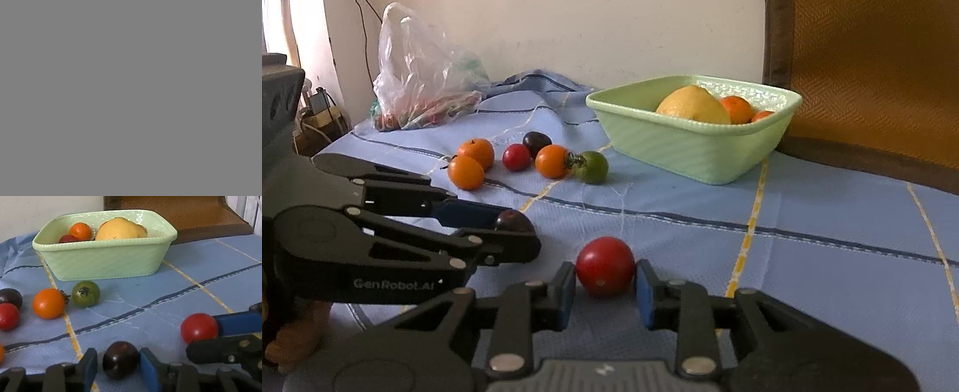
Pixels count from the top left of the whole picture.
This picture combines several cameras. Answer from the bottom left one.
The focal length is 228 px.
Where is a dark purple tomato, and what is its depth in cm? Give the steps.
Location: (121, 360)
Opposite edges: (105, 373), (136, 347)
Span in the image = sqrt((136 - 105)^2 + (373 - 347)^2) = 40 px
Real span: about 2.7 cm
Depth = focal length * real span / span in the image = 228 * 2.7 / 40 = 15.4 cm
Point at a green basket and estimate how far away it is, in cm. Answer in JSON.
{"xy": [104, 263], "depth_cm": 25.1}
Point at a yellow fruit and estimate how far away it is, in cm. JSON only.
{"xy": [122, 229], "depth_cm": 24.8}
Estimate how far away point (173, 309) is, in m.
0.218
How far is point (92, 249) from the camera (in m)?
0.234
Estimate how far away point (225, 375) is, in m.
0.089
